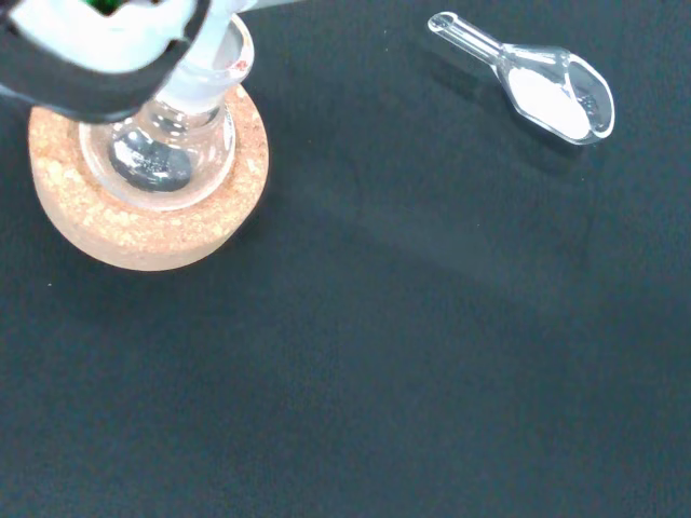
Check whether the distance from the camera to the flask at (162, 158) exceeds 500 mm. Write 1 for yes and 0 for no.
0

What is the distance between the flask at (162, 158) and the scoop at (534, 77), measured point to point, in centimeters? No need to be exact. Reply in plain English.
The distance from the flask at (162, 158) to the scoop at (534, 77) is 19 cm.

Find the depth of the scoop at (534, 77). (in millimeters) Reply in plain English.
The scoop at (534, 77) appears at a camera distance of 323 mm.

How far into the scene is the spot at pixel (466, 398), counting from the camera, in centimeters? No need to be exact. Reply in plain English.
The camera is separated from the spot at pixel (466, 398) by 28 cm.

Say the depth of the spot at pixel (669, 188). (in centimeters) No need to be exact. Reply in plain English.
Measured from the camera, the spot at pixel (669, 188) is 36 cm away.

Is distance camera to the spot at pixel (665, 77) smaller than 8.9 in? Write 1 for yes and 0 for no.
0

